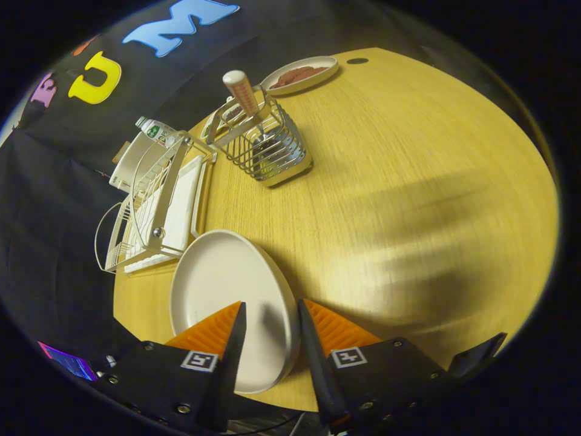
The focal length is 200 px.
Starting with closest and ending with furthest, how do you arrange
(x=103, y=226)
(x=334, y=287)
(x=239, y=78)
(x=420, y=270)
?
(x=239, y=78) < (x=420, y=270) < (x=334, y=287) < (x=103, y=226)

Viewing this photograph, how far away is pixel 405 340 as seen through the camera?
65mm

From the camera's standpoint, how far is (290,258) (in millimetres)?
189

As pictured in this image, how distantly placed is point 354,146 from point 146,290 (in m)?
0.480

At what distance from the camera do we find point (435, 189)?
0.145 metres

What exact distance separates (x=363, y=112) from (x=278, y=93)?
199 millimetres

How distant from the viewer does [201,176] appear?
337 mm

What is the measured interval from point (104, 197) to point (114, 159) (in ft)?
1.643

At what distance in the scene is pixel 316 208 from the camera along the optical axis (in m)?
0.202

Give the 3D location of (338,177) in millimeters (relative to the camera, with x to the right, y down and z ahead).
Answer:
(52, -50, 205)

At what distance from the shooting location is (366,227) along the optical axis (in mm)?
167

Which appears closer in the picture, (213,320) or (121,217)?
(213,320)

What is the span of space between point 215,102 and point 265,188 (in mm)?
578

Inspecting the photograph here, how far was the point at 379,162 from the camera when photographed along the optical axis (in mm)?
188

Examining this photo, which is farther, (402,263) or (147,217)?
(147,217)

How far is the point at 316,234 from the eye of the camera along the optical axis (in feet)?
0.617

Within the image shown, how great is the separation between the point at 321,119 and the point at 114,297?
0.865m

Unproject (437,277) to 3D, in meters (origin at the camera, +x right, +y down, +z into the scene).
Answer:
(0.116, 0.050, 0.116)

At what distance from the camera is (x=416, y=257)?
0.133m

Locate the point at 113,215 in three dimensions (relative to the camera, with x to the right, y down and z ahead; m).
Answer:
(-0.890, -0.026, 0.708)

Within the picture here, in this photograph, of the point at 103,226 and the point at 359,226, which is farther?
the point at 103,226

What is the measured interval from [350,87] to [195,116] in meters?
0.588

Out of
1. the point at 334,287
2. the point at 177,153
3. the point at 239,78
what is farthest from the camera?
the point at 177,153
